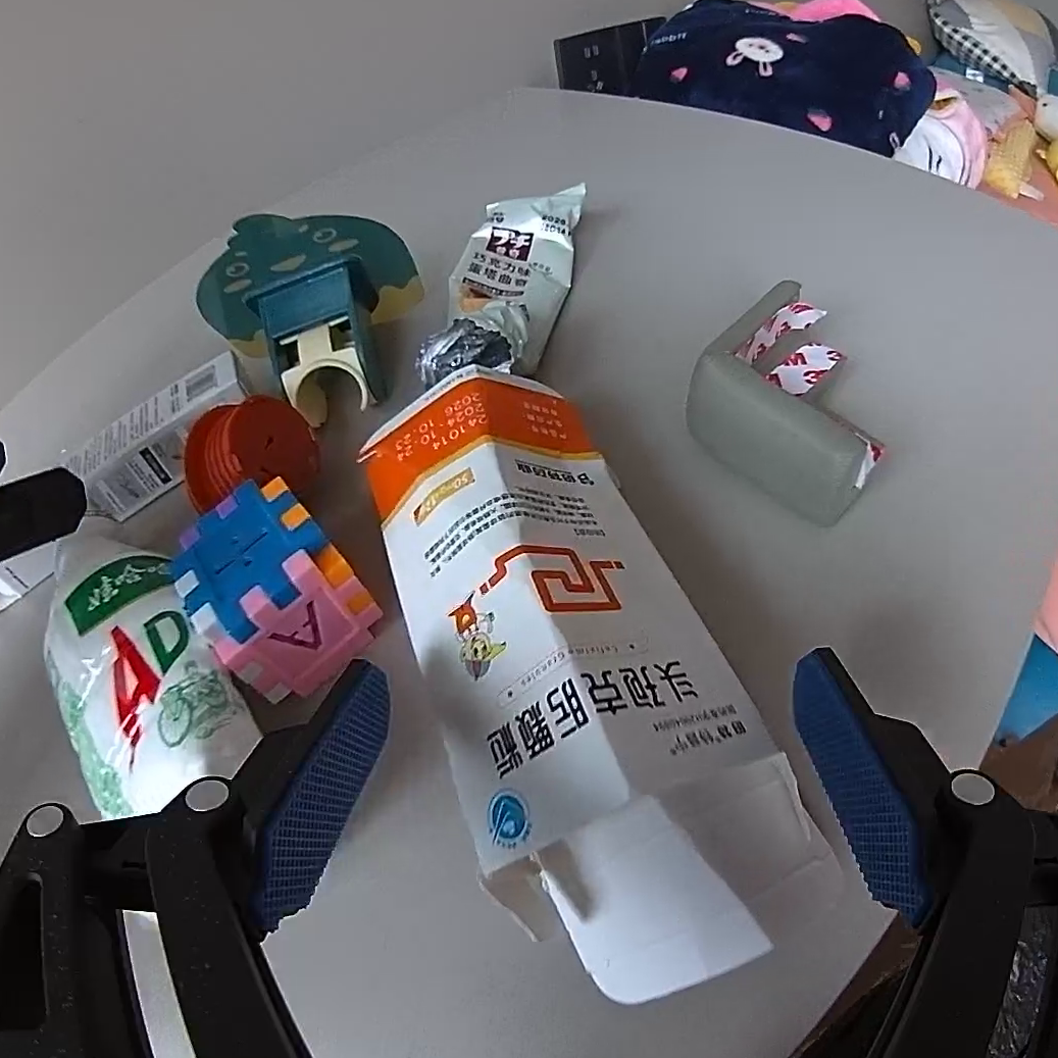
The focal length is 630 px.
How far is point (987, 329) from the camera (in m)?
0.216
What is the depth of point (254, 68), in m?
0.304
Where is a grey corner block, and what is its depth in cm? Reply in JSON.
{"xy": [797, 453], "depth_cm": 15.6}
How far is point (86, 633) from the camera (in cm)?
11.9
